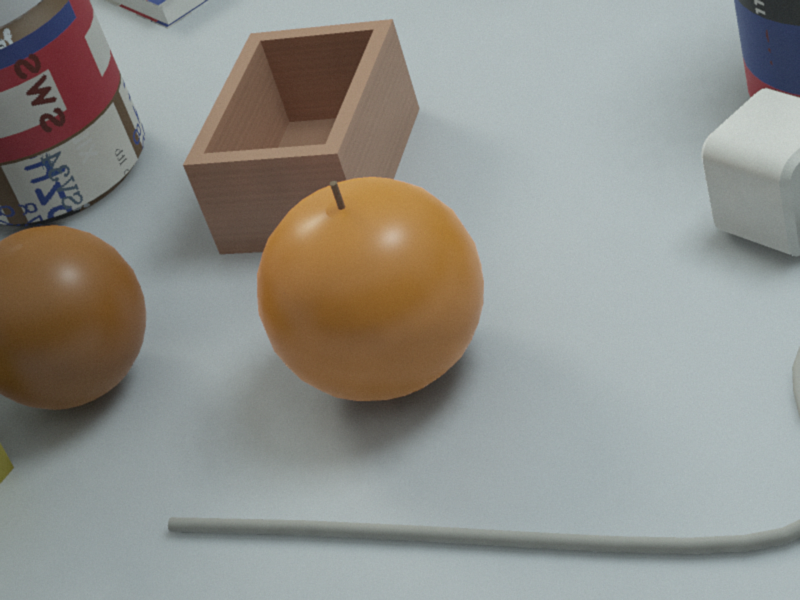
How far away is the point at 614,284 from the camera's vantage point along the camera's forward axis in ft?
2.032

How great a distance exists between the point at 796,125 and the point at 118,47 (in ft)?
1.244

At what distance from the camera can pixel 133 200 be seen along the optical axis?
74.1cm

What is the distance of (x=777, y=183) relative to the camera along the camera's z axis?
582mm

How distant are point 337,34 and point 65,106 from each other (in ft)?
0.378

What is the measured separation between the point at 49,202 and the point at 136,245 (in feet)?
0.152

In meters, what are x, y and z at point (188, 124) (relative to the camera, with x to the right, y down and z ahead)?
(-0.094, -0.078, 0.777)

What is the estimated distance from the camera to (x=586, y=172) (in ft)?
2.212

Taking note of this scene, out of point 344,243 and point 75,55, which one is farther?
point 75,55

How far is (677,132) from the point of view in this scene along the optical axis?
2.227 feet

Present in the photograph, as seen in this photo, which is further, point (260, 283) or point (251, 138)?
point (251, 138)

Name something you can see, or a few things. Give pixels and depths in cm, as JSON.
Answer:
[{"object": "ball", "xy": [66, 317], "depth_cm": 60.2}]

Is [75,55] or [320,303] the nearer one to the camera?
[320,303]

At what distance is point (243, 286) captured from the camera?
2.214 feet

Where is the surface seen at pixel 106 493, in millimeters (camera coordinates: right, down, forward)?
(-102, 67, 604)

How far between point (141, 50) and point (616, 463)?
15.23 inches

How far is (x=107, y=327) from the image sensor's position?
24.01 inches

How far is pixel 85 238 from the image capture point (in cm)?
62.2
